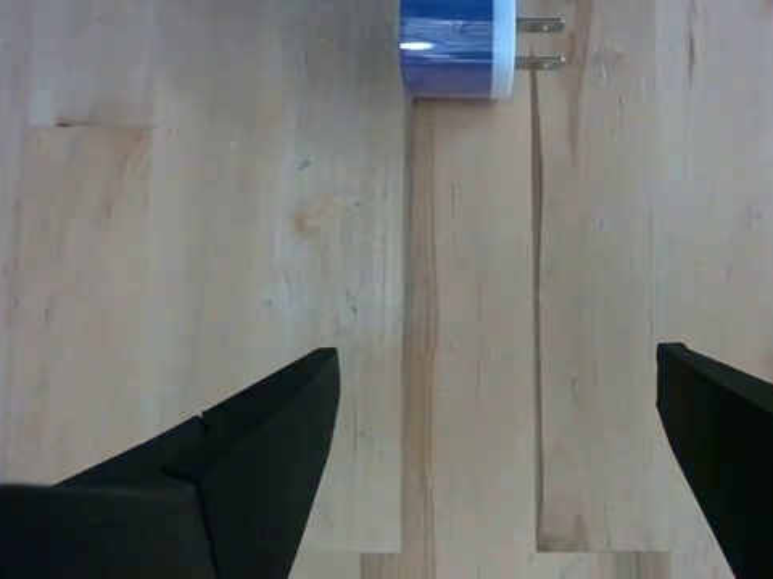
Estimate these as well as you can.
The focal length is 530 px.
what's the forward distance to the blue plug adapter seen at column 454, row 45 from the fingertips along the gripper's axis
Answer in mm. 73 millimetres
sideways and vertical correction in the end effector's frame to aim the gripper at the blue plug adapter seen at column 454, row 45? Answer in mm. left 12 millimetres; up 67 millimetres
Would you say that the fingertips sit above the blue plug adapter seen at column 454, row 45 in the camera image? no
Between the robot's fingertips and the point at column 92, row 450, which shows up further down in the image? the point at column 92, row 450
